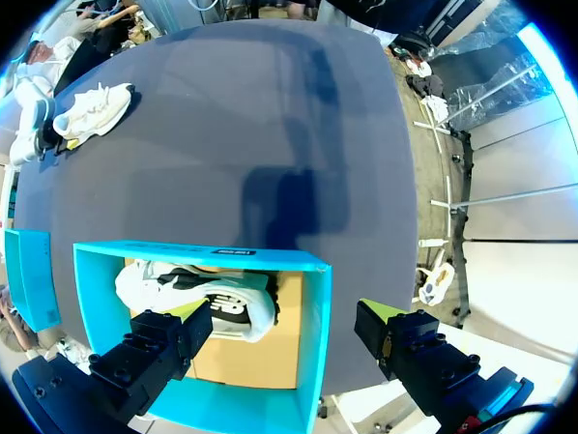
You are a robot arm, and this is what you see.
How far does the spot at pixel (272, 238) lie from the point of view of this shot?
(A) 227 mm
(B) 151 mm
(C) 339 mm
C
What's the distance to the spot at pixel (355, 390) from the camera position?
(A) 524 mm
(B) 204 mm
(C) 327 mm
C
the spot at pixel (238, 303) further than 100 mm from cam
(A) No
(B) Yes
B
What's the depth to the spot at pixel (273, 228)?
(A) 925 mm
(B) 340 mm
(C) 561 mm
B
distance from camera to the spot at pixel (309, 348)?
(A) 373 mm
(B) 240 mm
B
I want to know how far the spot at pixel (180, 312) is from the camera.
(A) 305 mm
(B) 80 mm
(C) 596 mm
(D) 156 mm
B
